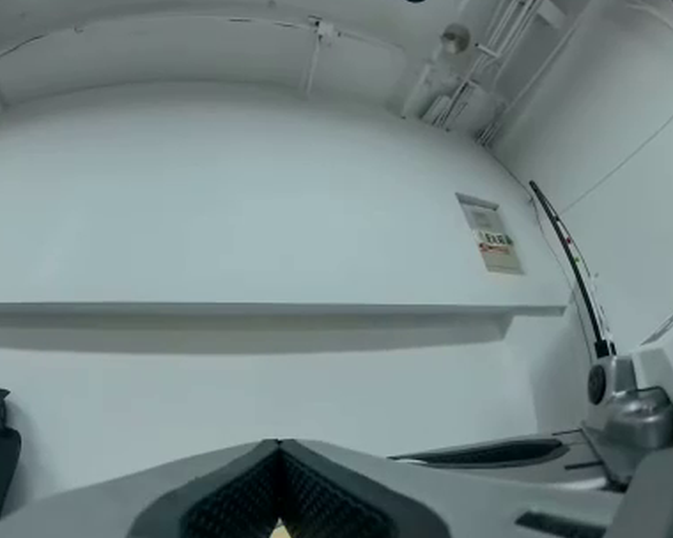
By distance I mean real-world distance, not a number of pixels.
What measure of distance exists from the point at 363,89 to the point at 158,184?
1778 millimetres

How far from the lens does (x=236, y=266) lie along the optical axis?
989 millimetres

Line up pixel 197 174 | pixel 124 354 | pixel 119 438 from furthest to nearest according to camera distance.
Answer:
pixel 197 174 → pixel 124 354 → pixel 119 438

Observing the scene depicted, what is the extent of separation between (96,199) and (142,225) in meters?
0.310

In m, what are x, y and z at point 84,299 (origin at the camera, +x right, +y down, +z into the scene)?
(-0.903, 0.084, 0.696)

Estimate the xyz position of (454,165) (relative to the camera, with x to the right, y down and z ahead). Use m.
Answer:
(0.929, -0.811, 2.066)

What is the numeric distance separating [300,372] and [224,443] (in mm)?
415

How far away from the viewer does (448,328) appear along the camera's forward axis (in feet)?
4.750

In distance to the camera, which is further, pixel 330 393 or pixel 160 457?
pixel 330 393

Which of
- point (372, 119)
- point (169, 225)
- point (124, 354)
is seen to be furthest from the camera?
point (372, 119)

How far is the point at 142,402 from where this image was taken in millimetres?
743

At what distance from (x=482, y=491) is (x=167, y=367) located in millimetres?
1095

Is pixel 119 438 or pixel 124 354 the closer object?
pixel 119 438

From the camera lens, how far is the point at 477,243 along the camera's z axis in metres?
1.660

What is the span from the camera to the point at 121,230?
88.1cm

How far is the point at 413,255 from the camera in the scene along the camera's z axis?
136.6 cm

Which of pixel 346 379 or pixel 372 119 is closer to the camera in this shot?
pixel 346 379

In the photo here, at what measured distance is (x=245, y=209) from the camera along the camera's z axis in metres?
1.143

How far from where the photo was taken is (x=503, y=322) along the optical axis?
165.2cm

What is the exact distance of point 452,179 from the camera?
1.929 meters

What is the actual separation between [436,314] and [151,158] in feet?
5.599

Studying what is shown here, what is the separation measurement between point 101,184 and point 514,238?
2569mm

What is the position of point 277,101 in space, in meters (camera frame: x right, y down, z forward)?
(-0.361, -1.177, 1.717)
